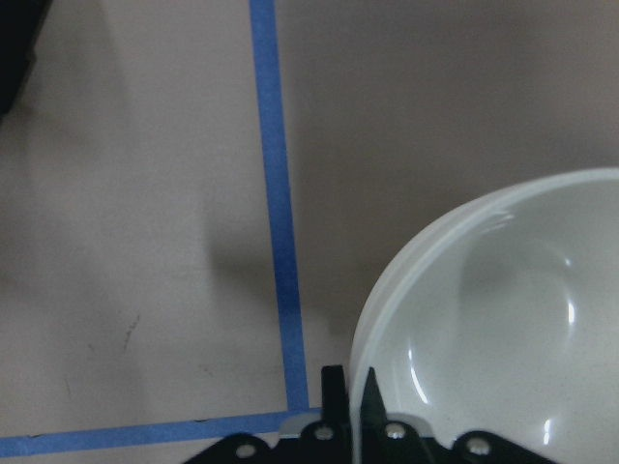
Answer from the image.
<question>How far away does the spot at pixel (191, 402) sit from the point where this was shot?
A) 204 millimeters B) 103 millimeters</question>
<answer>A</answer>
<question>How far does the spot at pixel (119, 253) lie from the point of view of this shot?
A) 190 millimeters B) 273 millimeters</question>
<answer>A</answer>
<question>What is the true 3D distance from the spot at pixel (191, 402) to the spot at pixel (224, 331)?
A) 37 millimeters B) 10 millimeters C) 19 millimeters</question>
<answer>A</answer>
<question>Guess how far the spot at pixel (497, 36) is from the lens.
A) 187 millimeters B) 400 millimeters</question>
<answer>A</answer>
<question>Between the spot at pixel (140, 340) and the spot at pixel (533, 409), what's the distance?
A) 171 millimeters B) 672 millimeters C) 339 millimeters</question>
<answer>A</answer>
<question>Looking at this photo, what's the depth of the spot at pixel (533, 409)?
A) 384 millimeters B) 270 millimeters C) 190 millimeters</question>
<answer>C</answer>
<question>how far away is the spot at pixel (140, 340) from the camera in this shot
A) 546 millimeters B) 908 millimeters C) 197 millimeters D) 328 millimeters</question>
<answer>C</answer>
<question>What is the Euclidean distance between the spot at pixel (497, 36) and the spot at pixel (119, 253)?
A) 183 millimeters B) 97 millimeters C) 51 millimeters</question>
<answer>A</answer>
